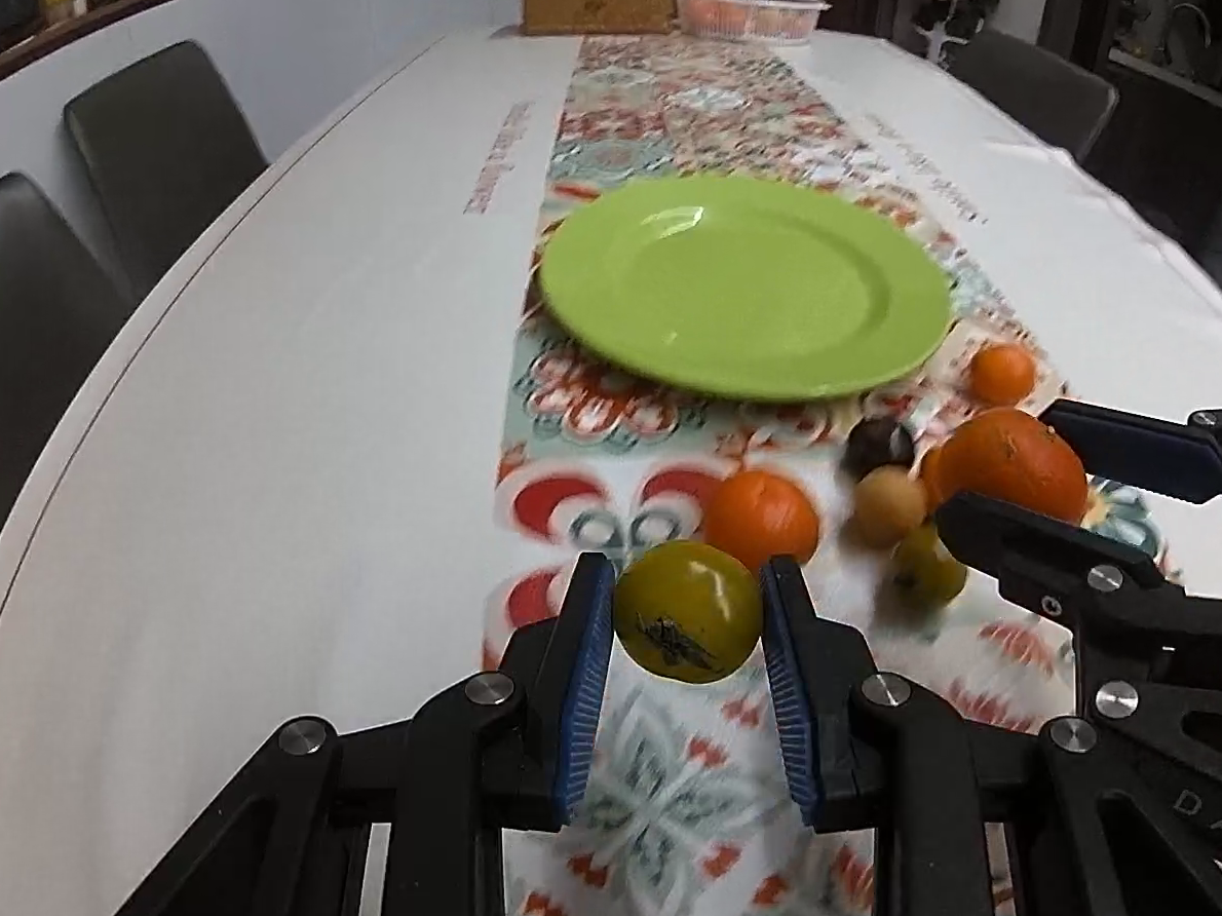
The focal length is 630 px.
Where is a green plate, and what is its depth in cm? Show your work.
Pixel: (713, 285)
Edge pixels: (543, 260), (949, 318)
Size in pixels = sqrt((949 - 543)**2 + (318 - 260)**2) = 410 px
True size ~ 21.4 cm
Distance = focal length * true size / size in pixels = 630 * 21.4 / 410 = 32.9 cm
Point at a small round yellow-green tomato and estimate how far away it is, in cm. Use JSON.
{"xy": [684, 605], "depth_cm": 11.0}
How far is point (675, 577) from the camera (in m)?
0.112
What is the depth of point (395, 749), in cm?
7.0
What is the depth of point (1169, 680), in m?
0.075
